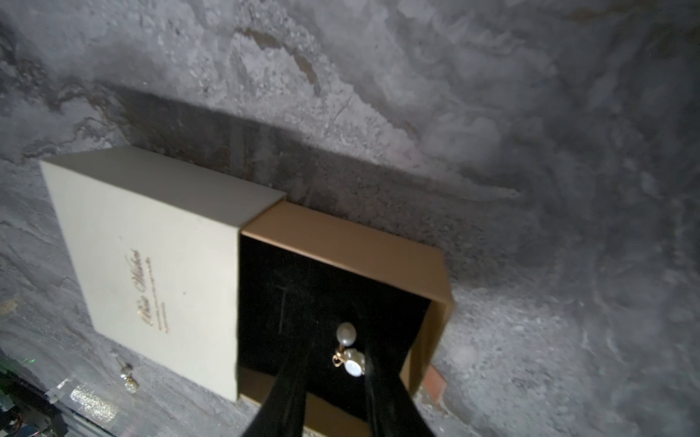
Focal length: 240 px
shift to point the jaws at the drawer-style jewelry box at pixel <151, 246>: 0.07 meters to the left, 0.03 meters up
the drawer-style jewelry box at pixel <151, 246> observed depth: 0.10 meters
